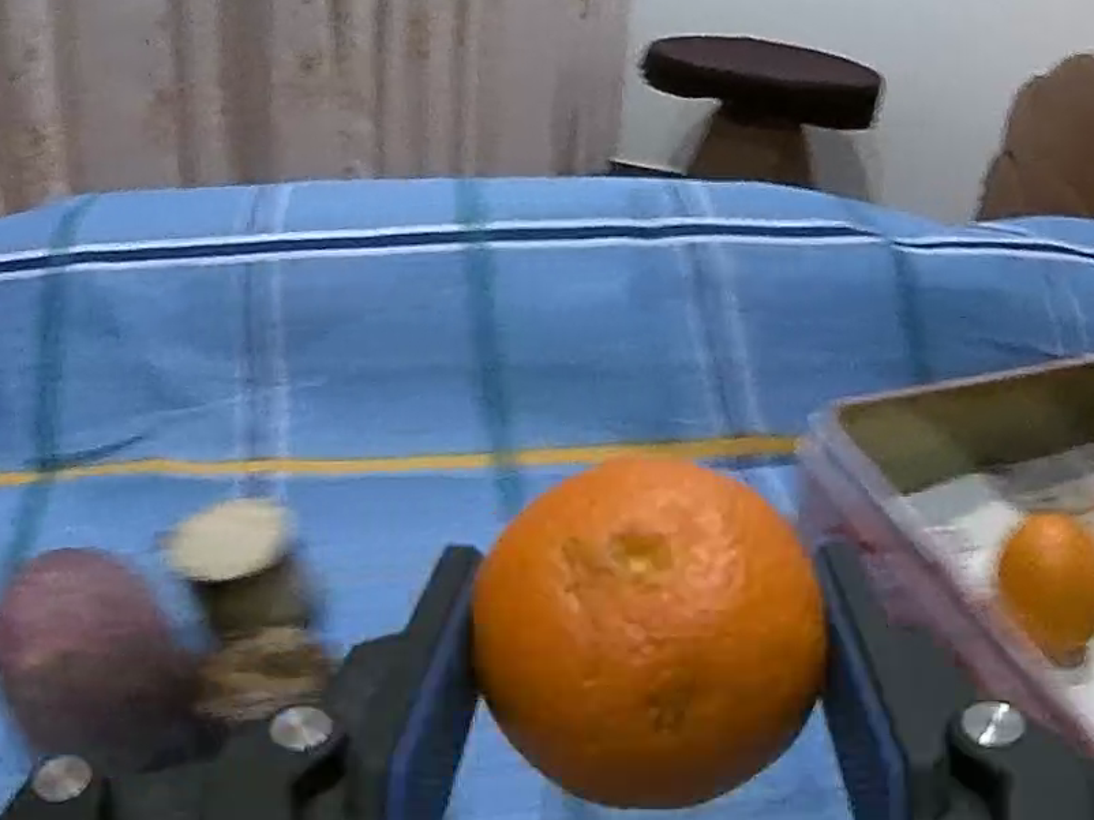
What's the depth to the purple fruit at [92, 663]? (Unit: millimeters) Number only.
127
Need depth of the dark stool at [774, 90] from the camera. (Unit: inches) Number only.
73.1
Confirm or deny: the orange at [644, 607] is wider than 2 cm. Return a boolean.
True
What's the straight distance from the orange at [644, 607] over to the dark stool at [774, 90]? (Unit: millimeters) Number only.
1904
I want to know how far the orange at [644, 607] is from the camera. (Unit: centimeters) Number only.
9.0
